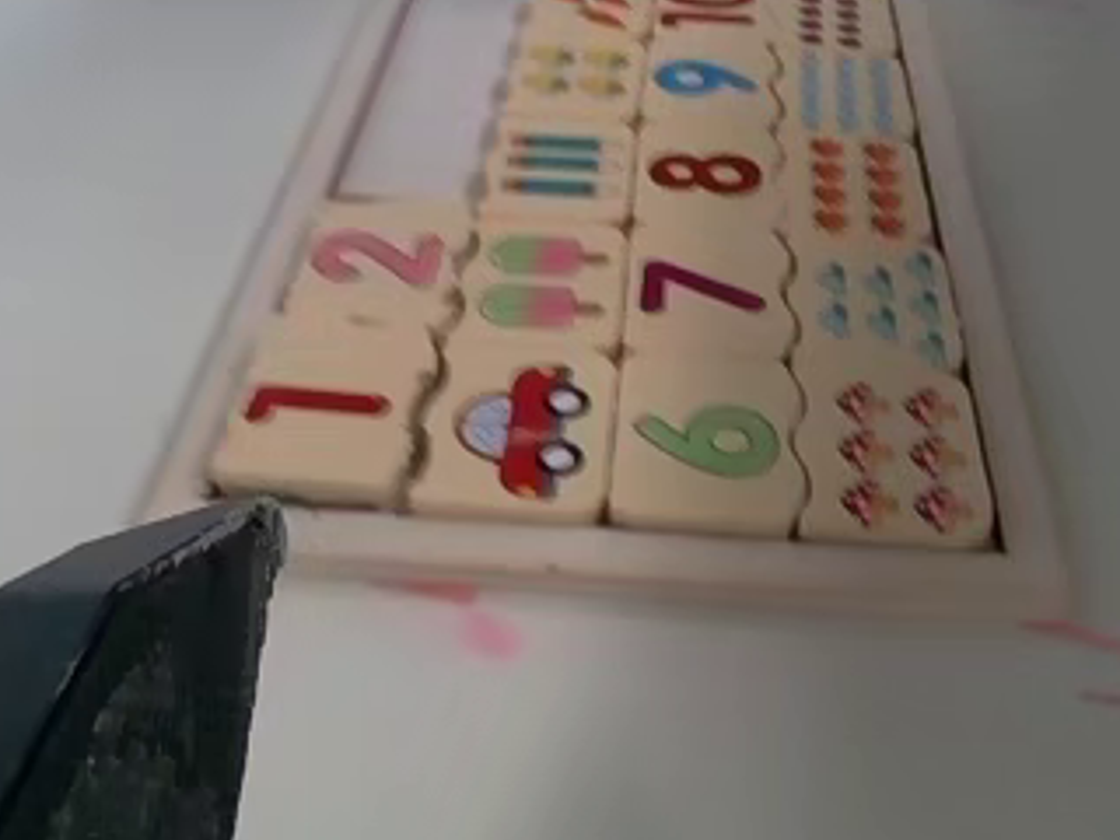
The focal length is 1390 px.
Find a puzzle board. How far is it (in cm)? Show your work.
Pixel: (663, 334)
Edge pixels: (258, 250), (998, 304)
Size in the image = √((998 − 258)² + (304 − 250)²) = 742 px
Physical size ≈ 13.1 cm
Depth = focal length × physical size ÷ size in the image = 1390 × 13.1 ÷ 742 = 24.5 cm
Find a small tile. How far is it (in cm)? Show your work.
Pixel: (701, 463)
Edge pixels: (619, 436), (793, 451)
Size in the image = √((793 − 619)² + (451 − 436)²) = 175 px
Physical size ≈ 2.6 cm
Depth = focal length × physical size ÷ size in the image = 1390 × 2.6 ÷ 175 = 20.7 cm
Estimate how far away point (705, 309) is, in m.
0.23
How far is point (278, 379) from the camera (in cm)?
21.6
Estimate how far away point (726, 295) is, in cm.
23.7
